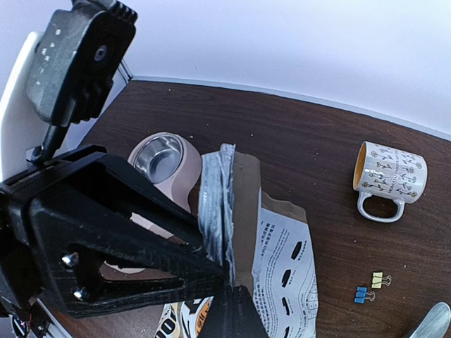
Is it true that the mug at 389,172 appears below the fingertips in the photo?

no

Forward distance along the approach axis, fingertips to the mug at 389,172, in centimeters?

22.6 cm

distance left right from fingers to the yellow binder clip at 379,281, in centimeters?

right 24.1 cm

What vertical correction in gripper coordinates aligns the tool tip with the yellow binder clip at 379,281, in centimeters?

down 20.3 cm

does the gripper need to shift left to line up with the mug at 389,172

no

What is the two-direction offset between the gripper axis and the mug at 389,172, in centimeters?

right 25.0 cm / down 4.9 cm

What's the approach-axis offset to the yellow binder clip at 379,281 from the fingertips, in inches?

5.6 in

